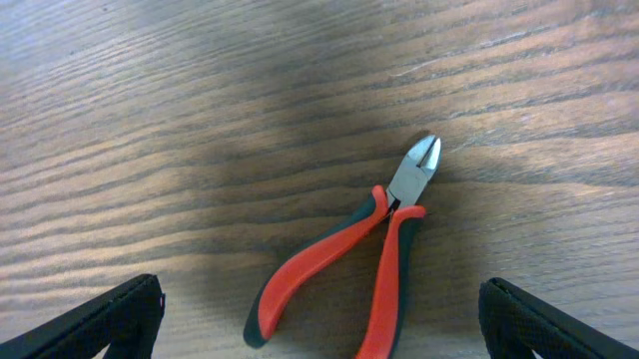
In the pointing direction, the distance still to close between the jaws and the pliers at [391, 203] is 4.3 centimetres.
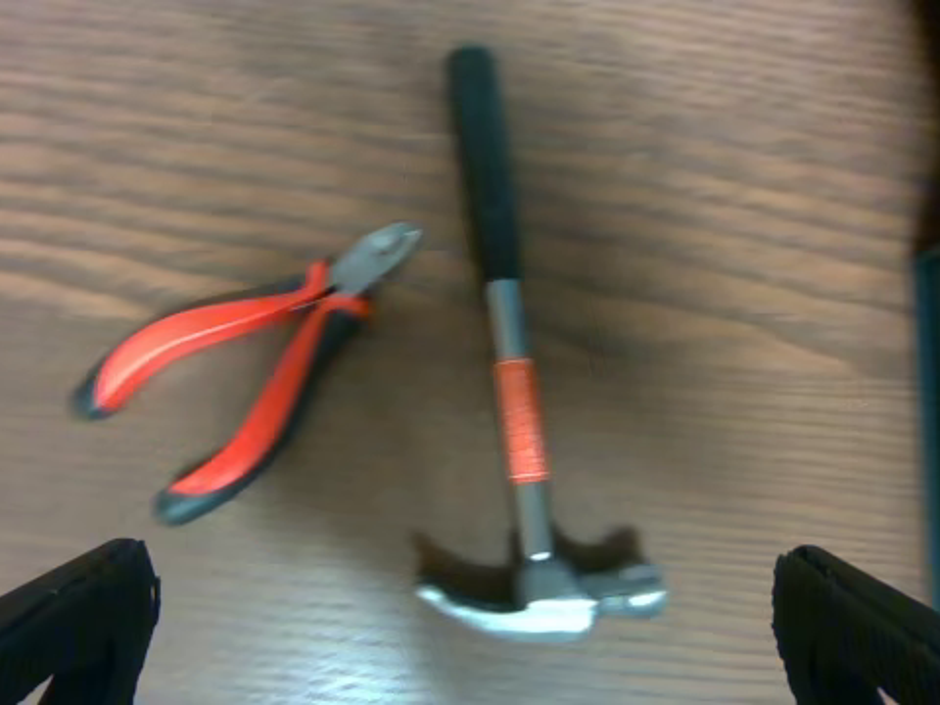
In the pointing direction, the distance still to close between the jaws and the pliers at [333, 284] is 10.9 centimetres.
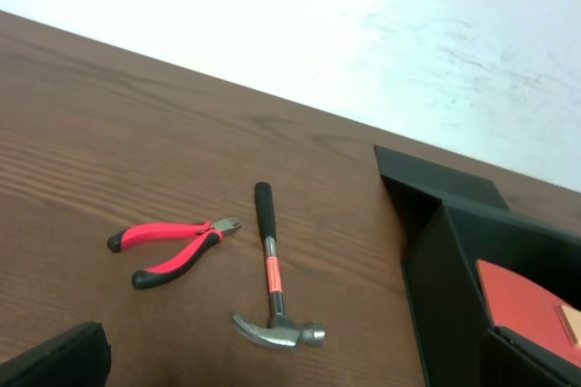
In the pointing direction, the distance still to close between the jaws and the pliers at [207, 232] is 20.5 centimetres.
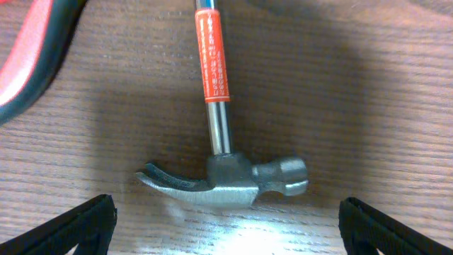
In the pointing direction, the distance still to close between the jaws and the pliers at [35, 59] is 2.1 centimetres.
